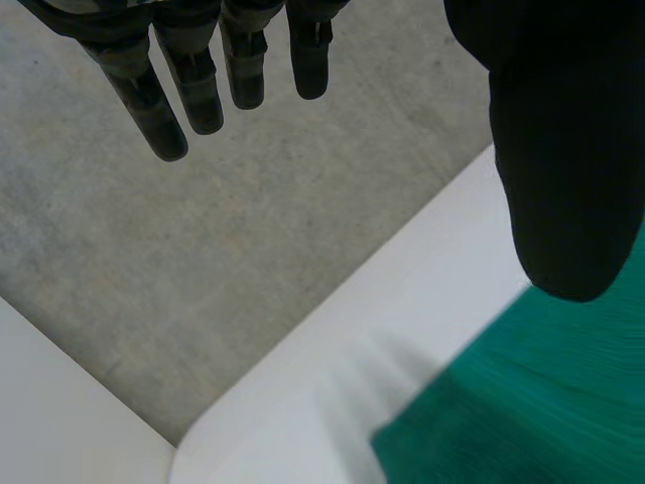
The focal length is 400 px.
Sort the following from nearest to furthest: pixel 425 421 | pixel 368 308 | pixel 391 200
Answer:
pixel 425 421 → pixel 368 308 → pixel 391 200

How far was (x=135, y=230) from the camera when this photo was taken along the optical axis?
1.738ft

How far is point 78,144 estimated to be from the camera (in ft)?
1.657

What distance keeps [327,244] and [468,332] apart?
0.314 meters

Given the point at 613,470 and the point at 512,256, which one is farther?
the point at 512,256

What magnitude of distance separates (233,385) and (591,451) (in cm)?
48.7

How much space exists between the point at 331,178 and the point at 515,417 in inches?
16.67

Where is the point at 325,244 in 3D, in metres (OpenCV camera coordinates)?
(0.002, -0.001, 0.588)

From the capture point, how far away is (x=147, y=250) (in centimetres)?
53.6

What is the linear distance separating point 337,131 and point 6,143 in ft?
1.396

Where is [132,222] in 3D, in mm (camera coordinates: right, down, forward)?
(-256, -31, 528)

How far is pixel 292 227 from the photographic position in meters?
0.575

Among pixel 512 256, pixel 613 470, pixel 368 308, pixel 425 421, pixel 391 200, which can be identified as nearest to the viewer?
pixel 613 470

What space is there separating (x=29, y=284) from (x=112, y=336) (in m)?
0.122

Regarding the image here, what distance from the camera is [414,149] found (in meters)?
0.604

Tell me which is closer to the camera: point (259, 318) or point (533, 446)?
point (533, 446)

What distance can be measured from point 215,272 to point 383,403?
0.334 m

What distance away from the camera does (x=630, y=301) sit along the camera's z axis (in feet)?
0.726

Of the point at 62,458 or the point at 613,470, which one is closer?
the point at 613,470

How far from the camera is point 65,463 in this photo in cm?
38.5

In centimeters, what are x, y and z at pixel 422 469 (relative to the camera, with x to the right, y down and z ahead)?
(5.8, 13.0, 22.8)

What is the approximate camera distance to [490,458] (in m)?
0.205

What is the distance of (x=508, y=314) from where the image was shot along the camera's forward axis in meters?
0.285
